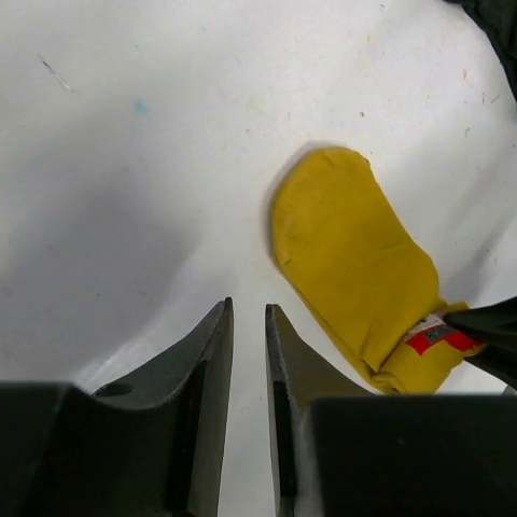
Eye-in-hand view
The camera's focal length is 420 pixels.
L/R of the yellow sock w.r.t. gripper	right
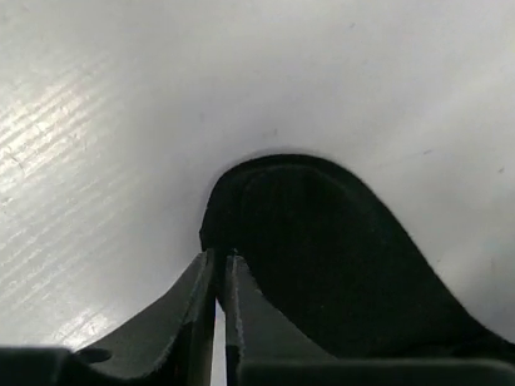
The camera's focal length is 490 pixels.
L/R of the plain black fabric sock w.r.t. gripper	right
